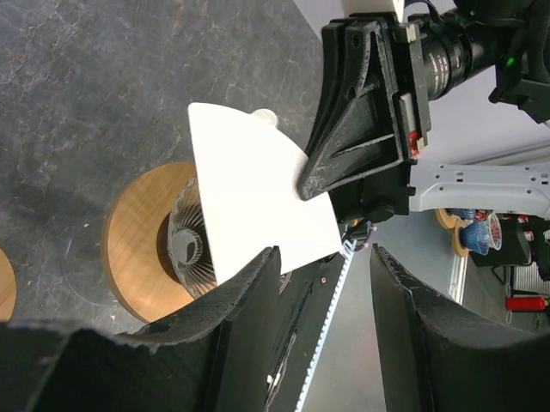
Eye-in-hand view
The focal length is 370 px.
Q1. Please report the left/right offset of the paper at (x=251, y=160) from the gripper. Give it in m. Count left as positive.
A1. 0.047

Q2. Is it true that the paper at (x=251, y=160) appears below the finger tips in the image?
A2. no

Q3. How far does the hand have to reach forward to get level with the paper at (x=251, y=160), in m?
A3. 0.093

